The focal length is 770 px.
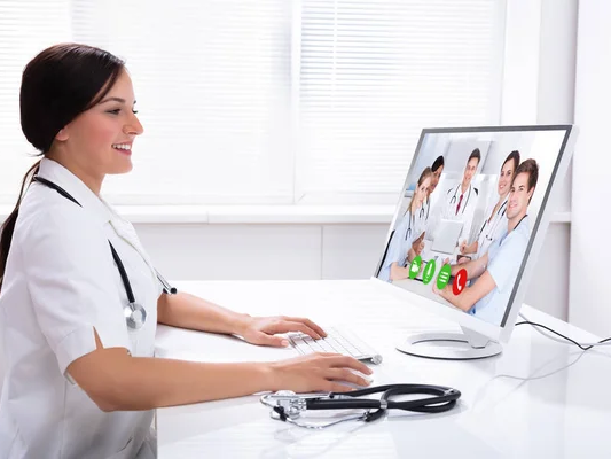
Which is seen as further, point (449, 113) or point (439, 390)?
point (449, 113)

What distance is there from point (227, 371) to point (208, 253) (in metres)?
1.86

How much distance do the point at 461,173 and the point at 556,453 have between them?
633 mm

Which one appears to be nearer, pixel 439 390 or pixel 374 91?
pixel 439 390

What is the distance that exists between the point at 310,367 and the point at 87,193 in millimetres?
494

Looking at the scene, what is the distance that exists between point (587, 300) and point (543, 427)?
6.70 feet

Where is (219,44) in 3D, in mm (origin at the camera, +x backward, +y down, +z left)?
(-3133, -750, 348)

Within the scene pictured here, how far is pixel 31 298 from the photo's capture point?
3.92 feet

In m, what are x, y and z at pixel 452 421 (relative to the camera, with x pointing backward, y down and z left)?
(-1.06, 0.26, -0.20)

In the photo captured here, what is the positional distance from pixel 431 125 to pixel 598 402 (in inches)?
90.0

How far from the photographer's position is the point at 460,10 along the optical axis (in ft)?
10.8

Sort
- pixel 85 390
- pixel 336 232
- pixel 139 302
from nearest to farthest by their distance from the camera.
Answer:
pixel 85 390 < pixel 139 302 < pixel 336 232

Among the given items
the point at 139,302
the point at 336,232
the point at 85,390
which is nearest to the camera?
the point at 85,390

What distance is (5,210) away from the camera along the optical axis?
2920 millimetres

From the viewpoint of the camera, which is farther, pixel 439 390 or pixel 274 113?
pixel 274 113

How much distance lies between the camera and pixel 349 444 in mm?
975

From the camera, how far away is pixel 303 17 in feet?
10.5

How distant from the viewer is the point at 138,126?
1.43 meters

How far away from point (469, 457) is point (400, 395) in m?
0.24

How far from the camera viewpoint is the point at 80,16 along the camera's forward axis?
3052 mm

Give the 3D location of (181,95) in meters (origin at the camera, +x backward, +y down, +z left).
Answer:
(-3.14, -0.54, 0.50)

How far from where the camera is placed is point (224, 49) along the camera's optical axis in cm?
314

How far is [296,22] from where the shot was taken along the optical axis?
317cm
